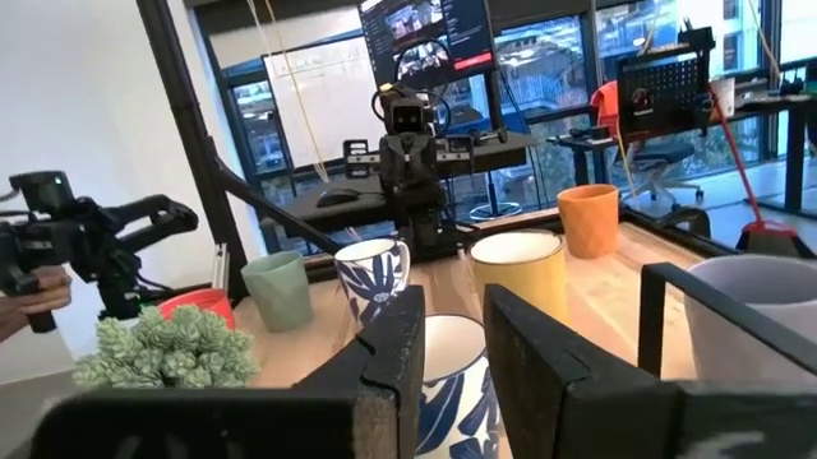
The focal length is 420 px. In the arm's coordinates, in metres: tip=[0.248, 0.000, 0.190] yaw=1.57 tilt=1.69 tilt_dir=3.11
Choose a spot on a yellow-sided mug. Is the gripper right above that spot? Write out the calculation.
Yellow-sided mug: at (506, 269)
Going straight down, the gripper lands: below the image
Offset right in the image ≈ 0.055 m
Offset up in the image ≈ 0.255 m
Image right, in the arm's axes = (cos(yaw), sin(yaw)) = (cos(1.57), sin(1.57)) = (0.001, 1.000)
Image up, in the arm's axes = (-sin(yaw), cos(yaw)) = (-1.000, 0.001)
Move = offset right × image right + offset up × image up = 0.055 × (0.001, 1.000) + 0.255 × (-1.000, 0.001) = (-0.255, 0.055) m
New position = tip + move = (0.248, 0.000) + (-0.255, 0.055) = (-0.007, 0.055) m
Distance to move = √((-0.255)² + 0.055²) = 0.261 m
Lined up (within 0.02 m)? 0.261 ≥ 0.02, so no
